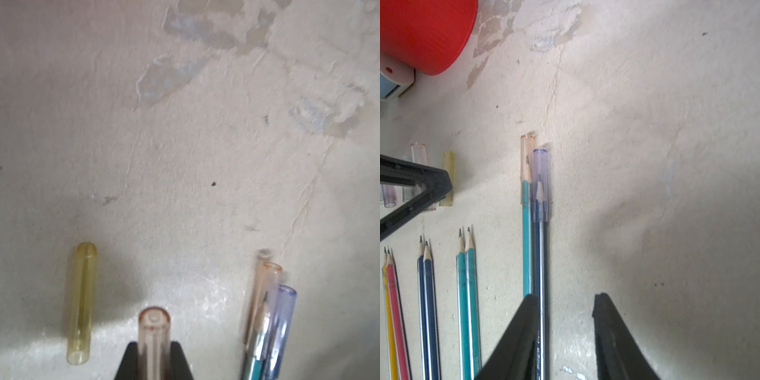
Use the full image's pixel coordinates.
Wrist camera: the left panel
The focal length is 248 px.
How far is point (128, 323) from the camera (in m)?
0.115
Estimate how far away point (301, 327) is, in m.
0.142
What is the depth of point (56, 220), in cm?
10.3
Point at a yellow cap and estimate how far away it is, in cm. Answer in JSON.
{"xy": [81, 302], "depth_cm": 10.9}
